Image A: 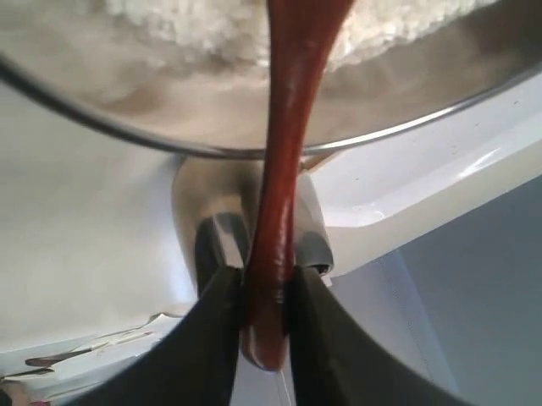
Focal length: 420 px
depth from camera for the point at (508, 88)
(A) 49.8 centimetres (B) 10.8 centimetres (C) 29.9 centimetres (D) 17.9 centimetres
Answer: B
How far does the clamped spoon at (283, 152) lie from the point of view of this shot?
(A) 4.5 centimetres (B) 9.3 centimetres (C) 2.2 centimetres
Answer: B
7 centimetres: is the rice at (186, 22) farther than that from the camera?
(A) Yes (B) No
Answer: A
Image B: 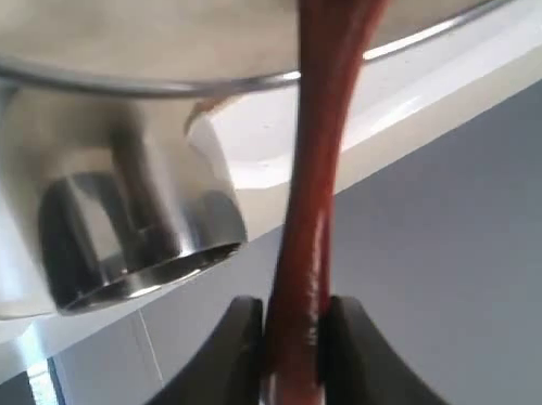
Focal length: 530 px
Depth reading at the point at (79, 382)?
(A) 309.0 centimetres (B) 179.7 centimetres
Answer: B
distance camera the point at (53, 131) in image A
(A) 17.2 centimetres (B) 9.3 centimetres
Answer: A
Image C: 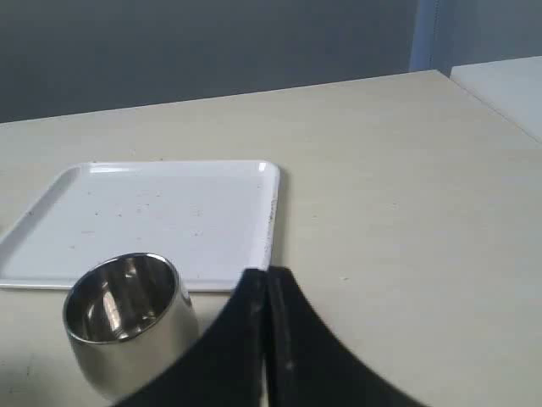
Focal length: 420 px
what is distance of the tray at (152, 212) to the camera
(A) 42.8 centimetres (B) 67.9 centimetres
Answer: A
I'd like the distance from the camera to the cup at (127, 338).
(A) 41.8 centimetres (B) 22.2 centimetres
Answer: B
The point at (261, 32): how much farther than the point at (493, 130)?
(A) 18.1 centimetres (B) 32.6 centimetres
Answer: B
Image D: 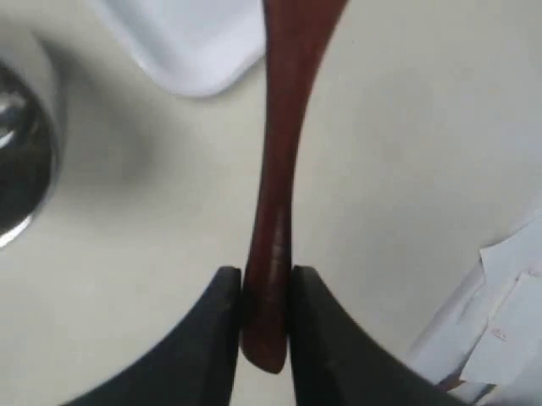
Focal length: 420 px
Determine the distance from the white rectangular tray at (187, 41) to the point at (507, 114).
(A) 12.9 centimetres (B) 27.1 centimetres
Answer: B
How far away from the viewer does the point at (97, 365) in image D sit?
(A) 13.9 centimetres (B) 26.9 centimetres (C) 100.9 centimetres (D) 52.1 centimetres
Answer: B
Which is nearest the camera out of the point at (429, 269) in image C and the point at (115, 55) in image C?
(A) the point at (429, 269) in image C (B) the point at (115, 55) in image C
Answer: A
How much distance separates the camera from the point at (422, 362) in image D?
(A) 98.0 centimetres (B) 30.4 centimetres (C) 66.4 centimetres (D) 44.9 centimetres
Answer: D
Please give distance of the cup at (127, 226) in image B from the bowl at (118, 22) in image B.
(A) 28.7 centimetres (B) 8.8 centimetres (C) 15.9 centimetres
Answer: B
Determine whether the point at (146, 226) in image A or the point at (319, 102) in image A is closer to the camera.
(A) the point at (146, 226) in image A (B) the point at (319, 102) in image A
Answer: B
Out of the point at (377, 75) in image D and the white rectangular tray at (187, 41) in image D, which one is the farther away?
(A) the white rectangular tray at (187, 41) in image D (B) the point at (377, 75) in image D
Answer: B
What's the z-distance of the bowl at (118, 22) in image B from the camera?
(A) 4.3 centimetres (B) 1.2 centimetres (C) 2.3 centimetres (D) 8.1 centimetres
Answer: D
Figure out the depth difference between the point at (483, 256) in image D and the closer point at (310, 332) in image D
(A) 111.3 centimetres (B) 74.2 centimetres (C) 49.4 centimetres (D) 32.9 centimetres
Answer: D
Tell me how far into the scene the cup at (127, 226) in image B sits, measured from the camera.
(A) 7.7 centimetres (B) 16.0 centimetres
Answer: B
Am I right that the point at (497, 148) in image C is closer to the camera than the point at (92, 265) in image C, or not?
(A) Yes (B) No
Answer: B
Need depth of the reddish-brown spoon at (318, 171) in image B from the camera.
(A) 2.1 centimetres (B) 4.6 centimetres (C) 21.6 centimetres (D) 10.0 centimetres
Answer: D
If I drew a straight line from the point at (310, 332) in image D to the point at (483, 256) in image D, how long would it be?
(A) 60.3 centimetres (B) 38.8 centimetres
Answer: B
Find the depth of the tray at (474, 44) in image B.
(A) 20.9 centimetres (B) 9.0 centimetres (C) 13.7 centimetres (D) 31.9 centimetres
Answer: D
